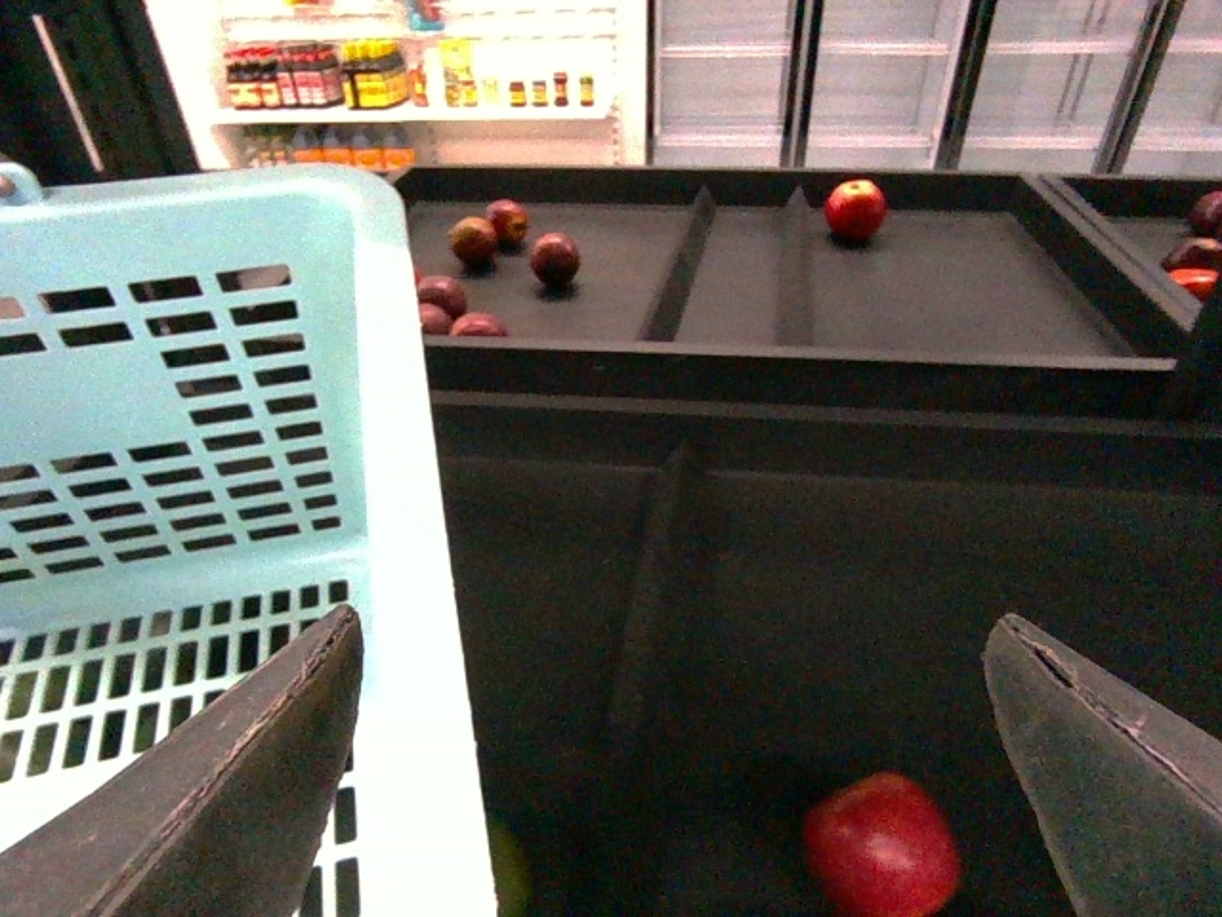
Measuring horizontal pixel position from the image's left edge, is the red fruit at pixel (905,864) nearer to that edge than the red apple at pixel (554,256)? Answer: No
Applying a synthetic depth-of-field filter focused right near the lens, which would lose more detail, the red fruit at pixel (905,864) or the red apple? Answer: The red apple
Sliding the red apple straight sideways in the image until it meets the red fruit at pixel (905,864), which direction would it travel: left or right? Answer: Right
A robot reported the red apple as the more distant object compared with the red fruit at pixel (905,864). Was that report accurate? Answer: Yes
